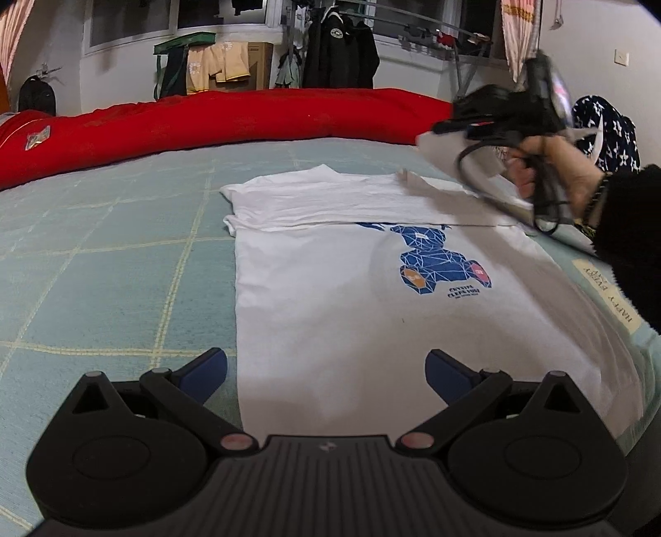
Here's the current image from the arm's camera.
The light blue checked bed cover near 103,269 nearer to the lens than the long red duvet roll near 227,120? yes
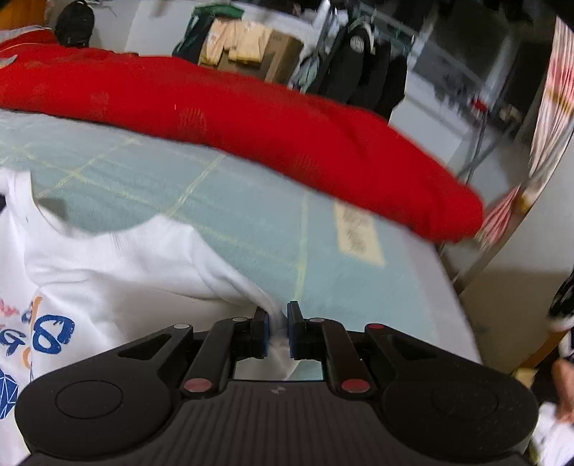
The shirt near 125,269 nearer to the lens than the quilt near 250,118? yes
